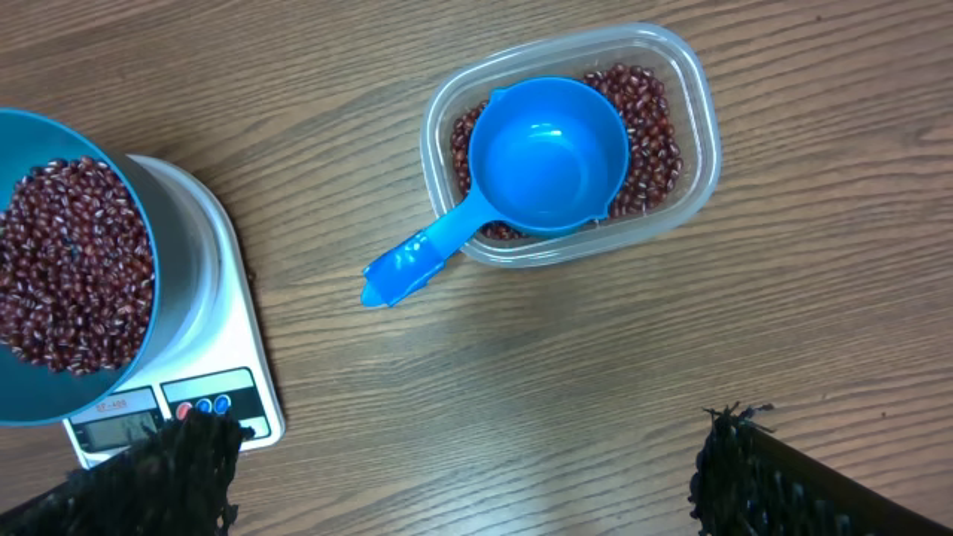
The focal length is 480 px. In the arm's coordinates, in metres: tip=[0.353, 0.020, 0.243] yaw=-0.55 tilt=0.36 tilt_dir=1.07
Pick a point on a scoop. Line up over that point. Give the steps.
Scoop: at (544, 155)
Going straight down, the gripper lands at: (480, 289)
Gap right in the image ≈ 0.040 m
Gap up in the image ≈ 0.090 m
Image right, in the arm's axes = (cos(yaw), sin(yaw)) = (cos(-0.55), sin(-0.55)) = (0.853, -0.523)
Image up, in the arm's axes = (-sin(yaw), cos(yaw)) = (0.523, 0.853)
Move = gap right × image right + gap up × image up = 0.040 × (0.853, -0.523) + 0.090 × (0.523, 0.853) = (0.081, 0.056) m
Target = tip + move = (0.353, 0.020) + (0.081, 0.056) = (0.434, 0.076) m
Length of the move = √(0.081² + 0.056²) = 0.098 m
Lined up to begin with (within 0.02 m)? 0.098 ≥ 0.02, so no
